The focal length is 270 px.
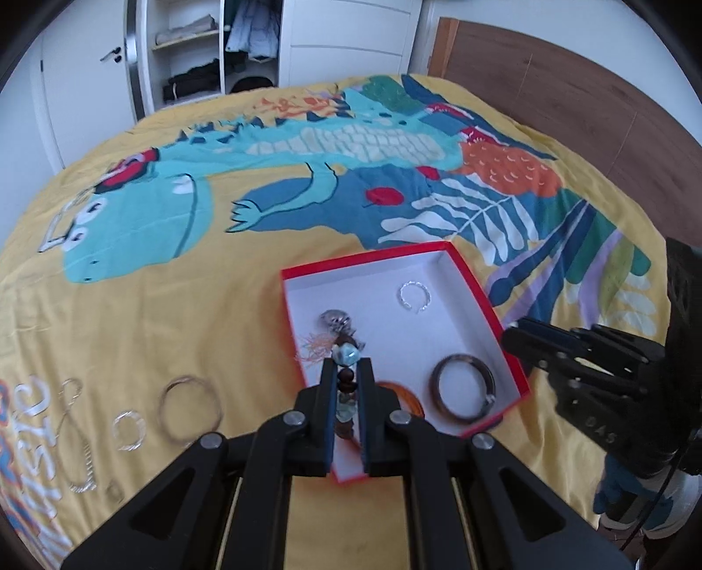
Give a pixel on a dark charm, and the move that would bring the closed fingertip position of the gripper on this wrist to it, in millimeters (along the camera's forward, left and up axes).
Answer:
[335, 319], offset (141, 12, 10)

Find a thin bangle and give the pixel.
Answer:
[189, 407]

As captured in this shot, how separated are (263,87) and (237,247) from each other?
1648mm

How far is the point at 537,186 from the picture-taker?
16.75 inches

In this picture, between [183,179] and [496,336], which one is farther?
[183,179]

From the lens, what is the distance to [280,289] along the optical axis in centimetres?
28.9

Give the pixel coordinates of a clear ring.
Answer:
(128, 431)

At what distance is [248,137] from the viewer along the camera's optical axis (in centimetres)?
51.4

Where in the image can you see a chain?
(81, 433)

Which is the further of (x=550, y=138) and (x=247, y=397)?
(x=550, y=138)

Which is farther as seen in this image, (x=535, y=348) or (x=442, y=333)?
(x=442, y=333)

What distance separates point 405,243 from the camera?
1.085ft

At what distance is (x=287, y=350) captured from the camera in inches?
10.00

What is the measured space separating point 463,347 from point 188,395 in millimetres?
291

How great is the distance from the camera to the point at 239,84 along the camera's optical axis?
1.216m

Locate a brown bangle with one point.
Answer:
(462,387)

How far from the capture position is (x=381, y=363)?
0.843 ft

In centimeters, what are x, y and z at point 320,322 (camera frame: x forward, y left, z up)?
(27.0, 2.8, -2.7)

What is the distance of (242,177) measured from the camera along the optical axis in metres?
0.409

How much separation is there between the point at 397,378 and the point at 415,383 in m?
0.019

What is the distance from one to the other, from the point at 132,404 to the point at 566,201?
75.3 centimetres

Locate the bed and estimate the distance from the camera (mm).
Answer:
(175, 307), 261 mm

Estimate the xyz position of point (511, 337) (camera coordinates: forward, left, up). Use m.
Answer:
(0.153, -0.108, -0.028)
